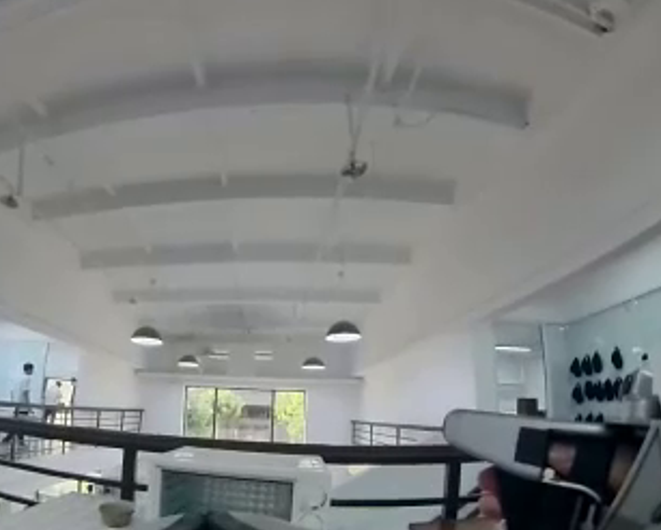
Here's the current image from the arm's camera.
From the camera, how far is the oven at column 240, row 485? Roughly is fine.
Answer:
0.6 m
I'm wondering how far the oven at column 240, row 485 is from point column 399, row 115. Roughly is fine.
Answer:
3.1 m
Tell me by how much point column 358, row 231 is farther from the camera than point column 244, row 70. Roughly is fine.
Answer:
2.4 m
Depth to point column 399, row 115, please. Roughly is fine.
Answer:
3.0 m
depth of point column 78, row 173
Roughly is fine.
Answer:
3.1 m
what's the real distance point column 339, row 121 to point column 358, row 231
Roughly is fine.
Answer:
1.9 m
